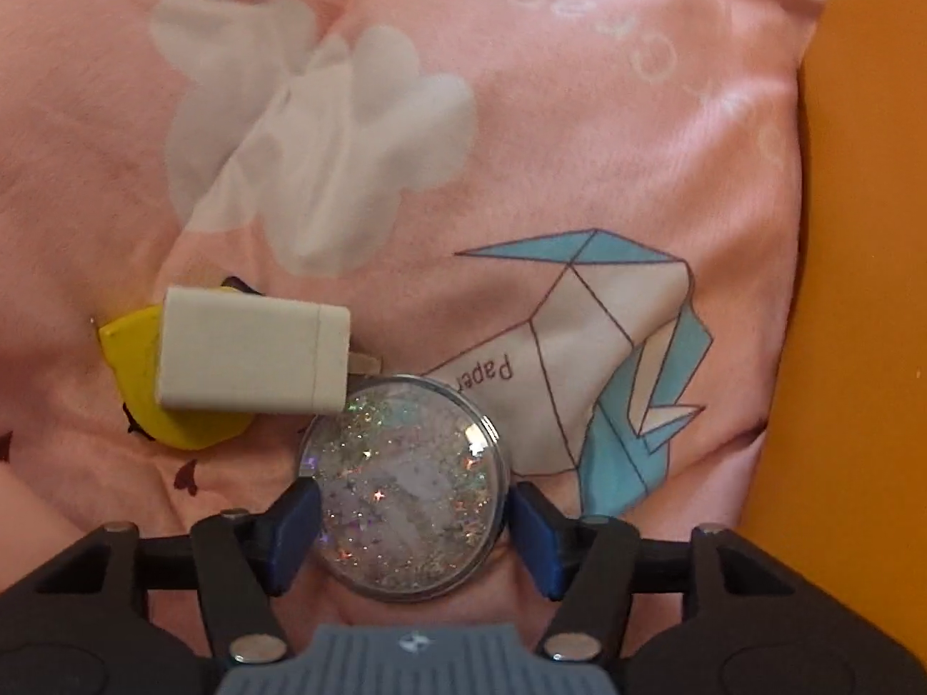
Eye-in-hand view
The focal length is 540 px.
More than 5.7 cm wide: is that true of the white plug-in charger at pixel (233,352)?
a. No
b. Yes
a.
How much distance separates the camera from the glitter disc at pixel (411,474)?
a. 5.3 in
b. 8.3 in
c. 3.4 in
a.
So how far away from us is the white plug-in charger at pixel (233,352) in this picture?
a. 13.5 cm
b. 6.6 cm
a.
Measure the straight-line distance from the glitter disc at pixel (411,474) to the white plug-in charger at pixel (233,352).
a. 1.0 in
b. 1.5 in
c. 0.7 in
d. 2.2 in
d.
